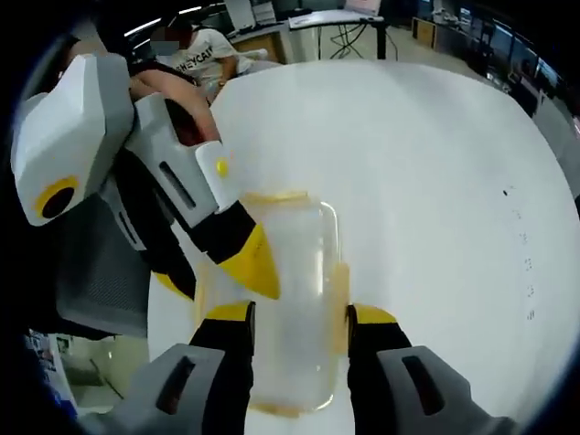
Which one's further back, the side latches at (340, 291) or the spot at pixel (237, 272)? Answer in a sentence.
The side latches at (340, 291) are further away.
Measure how far the container at (294, 300) and the side latches at (340, 291) are from each other. Use millimeters. Tell me briefly.
Best guess: 49 millimetres.
How far do you reckon the spot at pixel (434, 107) is from the spot at pixel (352, 301), in millimeters? Answer in a sentence.
My estimate is 399 millimetres.
How long would a straight line from the spot at pixel (225, 127) to the spot at pixel (286, 287) be, in millimeters? Tell me briefly.
Around 330 millimetres, point to point.
Which is farther away in this picture, the container at (294, 300) or the spot at pixel (434, 107)? Tell me briefly.
Probably the spot at pixel (434, 107).
